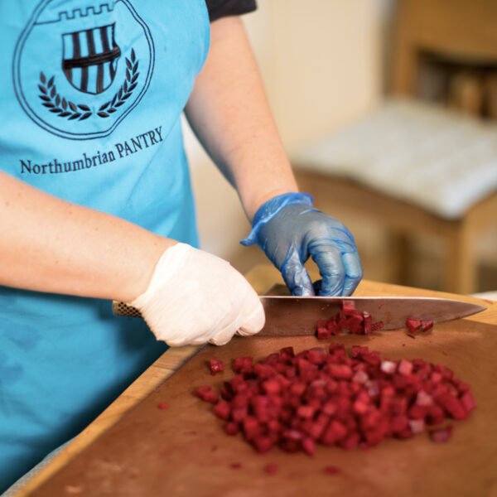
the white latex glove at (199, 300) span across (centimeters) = 10.2
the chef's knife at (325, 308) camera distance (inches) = 36.3
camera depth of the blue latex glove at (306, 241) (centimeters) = 97.3
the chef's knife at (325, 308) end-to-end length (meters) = 0.330
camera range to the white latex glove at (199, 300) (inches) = 34.4
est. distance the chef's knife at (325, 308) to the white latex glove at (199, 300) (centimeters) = 12.2
